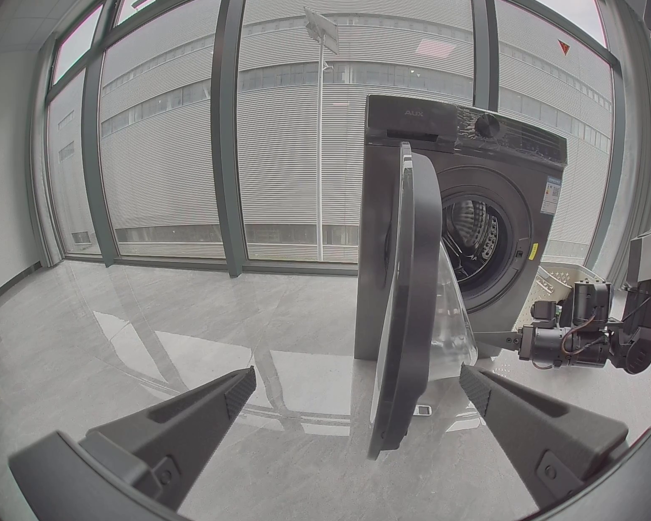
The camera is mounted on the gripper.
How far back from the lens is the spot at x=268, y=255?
1495 mm
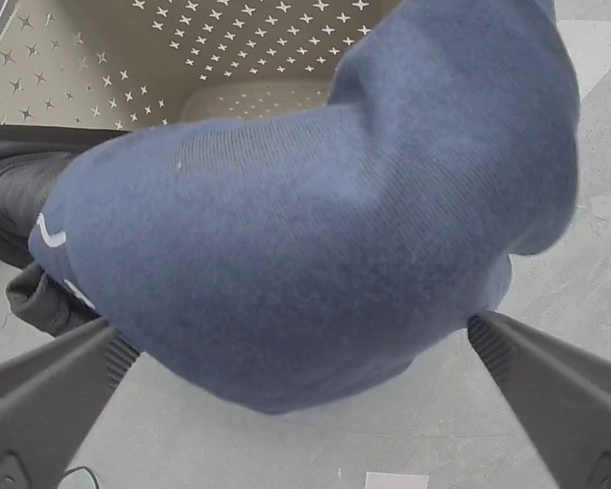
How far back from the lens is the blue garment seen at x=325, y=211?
57 mm
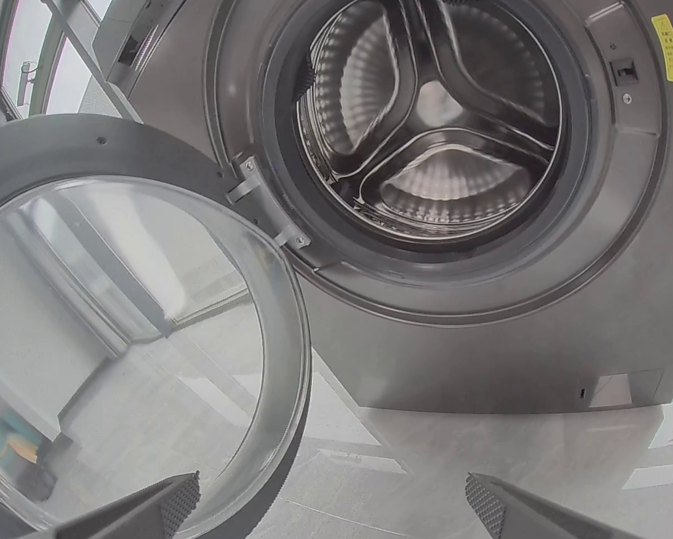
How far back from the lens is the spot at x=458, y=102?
451 mm
